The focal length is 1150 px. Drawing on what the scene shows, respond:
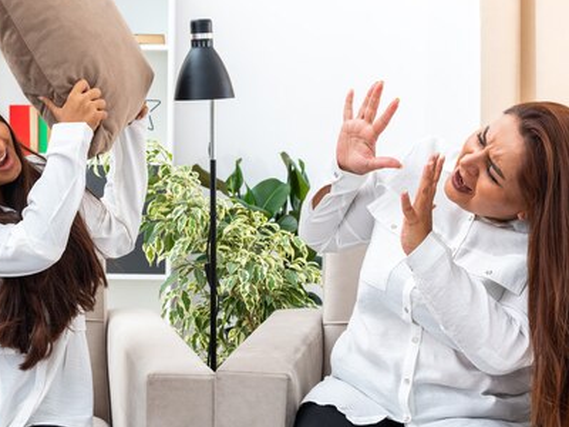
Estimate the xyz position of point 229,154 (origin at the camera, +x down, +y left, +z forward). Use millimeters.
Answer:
(-226, 210, 4402)

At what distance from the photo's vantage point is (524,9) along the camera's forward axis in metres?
3.32

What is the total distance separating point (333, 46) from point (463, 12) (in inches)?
25.1

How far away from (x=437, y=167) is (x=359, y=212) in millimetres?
400

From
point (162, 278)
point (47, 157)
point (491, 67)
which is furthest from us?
point (162, 278)

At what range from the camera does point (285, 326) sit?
2.31 metres

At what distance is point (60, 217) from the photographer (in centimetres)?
181

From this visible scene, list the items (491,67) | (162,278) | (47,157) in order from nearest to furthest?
1. (47,157)
2. (491,67)
3. (162,278)

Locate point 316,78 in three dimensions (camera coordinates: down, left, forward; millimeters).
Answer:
(-515, -123, 4400)

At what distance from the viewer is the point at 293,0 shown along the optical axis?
14.4 ft

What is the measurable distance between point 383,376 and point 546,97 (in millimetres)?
1252

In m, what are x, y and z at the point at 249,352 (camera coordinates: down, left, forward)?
(0.24, 0.06, 2.02)

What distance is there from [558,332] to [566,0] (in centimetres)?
136

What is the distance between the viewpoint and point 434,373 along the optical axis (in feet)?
6.33

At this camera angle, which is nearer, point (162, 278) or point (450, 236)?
point (450, 236)

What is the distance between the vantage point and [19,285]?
6.26 feet

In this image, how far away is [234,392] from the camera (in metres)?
1.89

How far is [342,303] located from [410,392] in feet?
1.67

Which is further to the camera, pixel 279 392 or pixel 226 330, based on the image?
pixel 226 330

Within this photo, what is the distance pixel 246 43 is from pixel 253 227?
1.12 m

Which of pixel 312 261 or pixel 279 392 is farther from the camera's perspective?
pixel 312 261

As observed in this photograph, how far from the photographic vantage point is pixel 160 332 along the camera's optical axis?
2.20 meters

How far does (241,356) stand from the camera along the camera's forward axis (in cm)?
198
